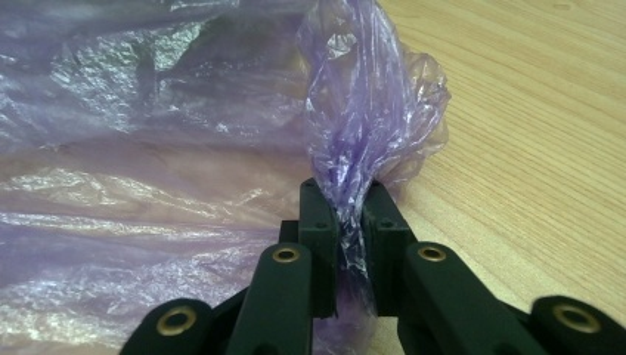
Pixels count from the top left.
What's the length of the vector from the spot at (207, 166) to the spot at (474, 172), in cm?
10 centimeters.
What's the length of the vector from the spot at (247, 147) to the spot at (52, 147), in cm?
7 centimeters.
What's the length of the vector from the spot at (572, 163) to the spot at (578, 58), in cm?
7 centimeters.
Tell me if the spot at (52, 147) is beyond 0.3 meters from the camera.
Nope.
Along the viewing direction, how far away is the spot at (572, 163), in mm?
127 millimeters.
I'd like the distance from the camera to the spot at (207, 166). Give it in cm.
11 centimeters.
